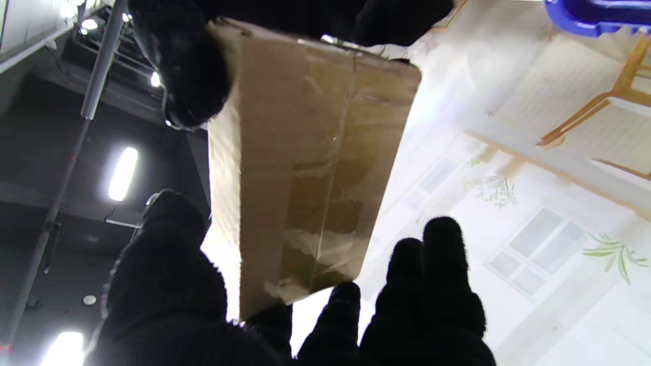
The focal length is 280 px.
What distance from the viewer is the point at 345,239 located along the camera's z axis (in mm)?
138

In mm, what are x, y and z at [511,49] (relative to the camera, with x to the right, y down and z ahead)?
(419, -317, 599)

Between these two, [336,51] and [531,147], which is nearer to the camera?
[336,51]

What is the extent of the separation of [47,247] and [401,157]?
314.8 centimetres

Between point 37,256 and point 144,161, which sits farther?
point 144,161

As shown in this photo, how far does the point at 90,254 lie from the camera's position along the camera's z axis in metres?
2.841

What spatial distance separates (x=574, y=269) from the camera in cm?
45.5

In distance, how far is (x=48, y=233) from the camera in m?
2.357

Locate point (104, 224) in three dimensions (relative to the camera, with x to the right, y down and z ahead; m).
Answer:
(-2.177, 0.307, 2.785)

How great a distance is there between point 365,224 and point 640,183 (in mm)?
604

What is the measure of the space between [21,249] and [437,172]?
3.321 m

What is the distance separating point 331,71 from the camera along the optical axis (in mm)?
92

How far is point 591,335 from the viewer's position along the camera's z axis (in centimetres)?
42.0

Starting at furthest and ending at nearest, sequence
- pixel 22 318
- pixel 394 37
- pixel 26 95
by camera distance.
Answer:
pixel 26 95 > pixel 22 318 > pixel 394 37

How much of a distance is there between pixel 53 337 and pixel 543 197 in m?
3.296

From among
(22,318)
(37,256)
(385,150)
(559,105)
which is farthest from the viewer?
(37,256)

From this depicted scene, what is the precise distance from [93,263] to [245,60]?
3.622 m

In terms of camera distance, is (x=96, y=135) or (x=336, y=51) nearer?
(x=336, y=51)

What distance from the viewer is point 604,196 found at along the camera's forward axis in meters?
0.471

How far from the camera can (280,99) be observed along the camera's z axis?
0.089 metres

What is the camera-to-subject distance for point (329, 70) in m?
0.092

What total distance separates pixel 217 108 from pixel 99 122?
4.289 metres

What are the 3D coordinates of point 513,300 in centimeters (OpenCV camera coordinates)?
(34.1, 18.6, 48.4)
